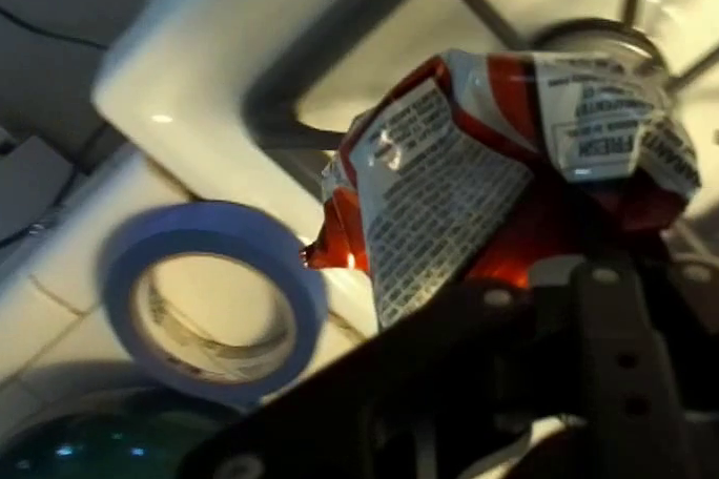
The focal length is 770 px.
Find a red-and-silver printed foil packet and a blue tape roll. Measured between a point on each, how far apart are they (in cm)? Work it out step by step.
Red-and-silver printed foil packet: pixel (511, 136), depth ≈ 15.8 cm
Blue tape roll: pixel (207, 369), depth ≈ 40.3 cm
Gap across the image ≈ 18.8 cm
Depth gap = 40.3 - 15.8 = 24.5 cm
Straight-line distance = √(gap across the image² + depth gap²) = √(18.8² + 24.5²) = 30.9 cm
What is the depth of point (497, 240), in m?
0.15
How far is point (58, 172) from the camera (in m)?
1.40
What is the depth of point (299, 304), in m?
0.38
